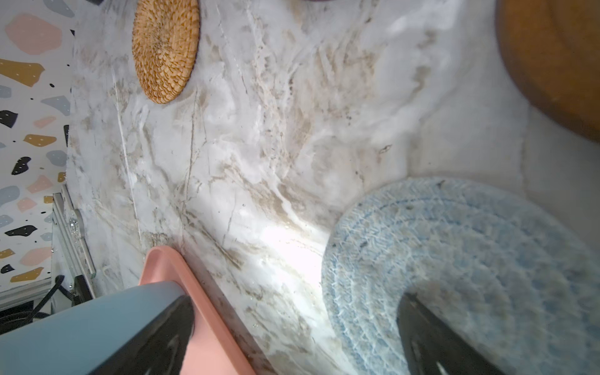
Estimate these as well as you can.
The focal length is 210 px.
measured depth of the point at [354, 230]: 10.4cm
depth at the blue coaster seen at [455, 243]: 8.3cm
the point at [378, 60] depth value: 9.9cm
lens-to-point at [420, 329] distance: 7.8cm
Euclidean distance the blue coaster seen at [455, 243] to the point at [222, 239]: 15.3cm
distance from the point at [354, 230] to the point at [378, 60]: 7.7cm
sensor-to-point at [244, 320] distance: 16.4cm
